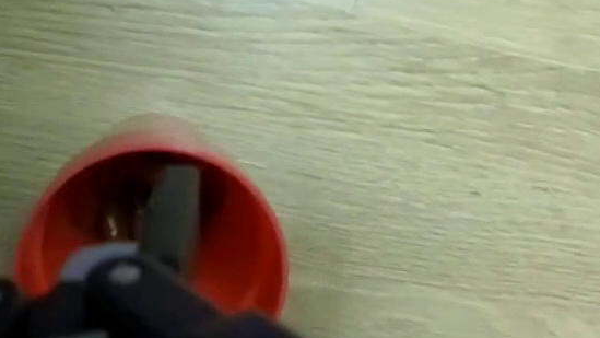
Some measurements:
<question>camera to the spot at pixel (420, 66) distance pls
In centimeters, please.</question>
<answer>About 33.1 centimeters.</answer>
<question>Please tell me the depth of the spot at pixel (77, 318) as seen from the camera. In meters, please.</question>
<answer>It's about 0.113 meters away.</answer>
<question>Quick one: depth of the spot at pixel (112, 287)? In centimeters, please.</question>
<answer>That's 11.1 centimeters.</answer>
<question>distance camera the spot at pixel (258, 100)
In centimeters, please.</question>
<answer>I'd estimate 32.1 centimeters.</answer>
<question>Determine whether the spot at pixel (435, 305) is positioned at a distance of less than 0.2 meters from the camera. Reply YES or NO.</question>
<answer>NO</answer>
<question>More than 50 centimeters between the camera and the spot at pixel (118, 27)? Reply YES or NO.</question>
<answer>NO</answer>
